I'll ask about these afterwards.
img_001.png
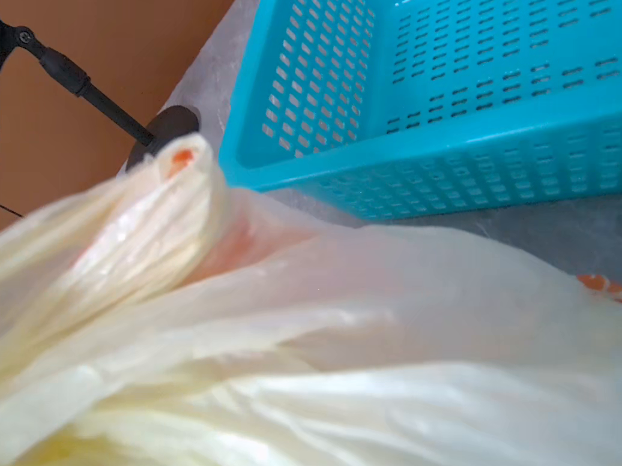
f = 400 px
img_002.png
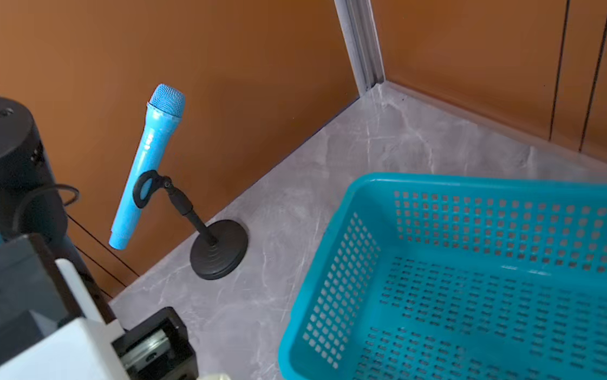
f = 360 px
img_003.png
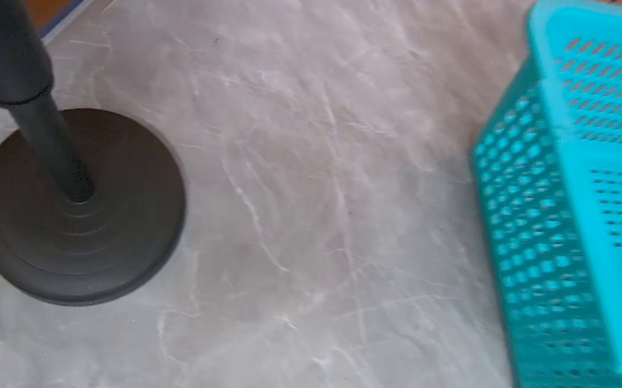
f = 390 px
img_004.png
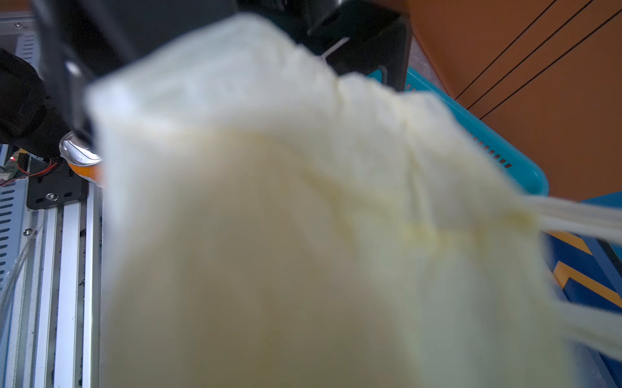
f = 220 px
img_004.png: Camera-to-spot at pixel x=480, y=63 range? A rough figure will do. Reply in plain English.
Approximately 0.46 m.

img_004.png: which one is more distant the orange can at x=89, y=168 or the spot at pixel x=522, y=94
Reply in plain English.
I'd go with the spot at pixel x=522, y=94.

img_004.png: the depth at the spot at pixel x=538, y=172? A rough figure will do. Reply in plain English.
About 0.33 m.

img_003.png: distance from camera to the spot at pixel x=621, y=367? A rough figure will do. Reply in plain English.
It's 0.17 m away.

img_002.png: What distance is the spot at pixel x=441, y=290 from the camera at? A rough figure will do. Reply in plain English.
Around 0.48 m.

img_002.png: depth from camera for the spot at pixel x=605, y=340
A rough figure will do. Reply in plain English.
That's 0.40 m.

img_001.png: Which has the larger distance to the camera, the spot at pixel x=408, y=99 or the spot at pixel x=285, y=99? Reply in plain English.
My answer is the spot at pixel x=408, y=99.

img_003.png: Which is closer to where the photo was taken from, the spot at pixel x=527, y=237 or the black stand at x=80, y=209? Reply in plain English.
Should be the black stand at x=80, y=209.

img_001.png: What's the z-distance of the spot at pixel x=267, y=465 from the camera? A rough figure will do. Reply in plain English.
Close to 0.08 m.

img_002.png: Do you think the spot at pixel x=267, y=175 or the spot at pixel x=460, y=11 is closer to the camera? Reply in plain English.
The spot at pixel x=460, y=11, by the look of it.

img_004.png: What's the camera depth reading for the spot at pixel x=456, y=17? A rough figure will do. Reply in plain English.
About 0.48 m from the camera.

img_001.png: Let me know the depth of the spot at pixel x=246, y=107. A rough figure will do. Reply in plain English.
Maybe 0.24 m.

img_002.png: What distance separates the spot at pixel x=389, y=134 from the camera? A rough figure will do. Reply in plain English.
0.69 m or so.

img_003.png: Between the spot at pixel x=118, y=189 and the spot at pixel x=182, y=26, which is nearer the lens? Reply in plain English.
the spot at pixel x=118, y=189

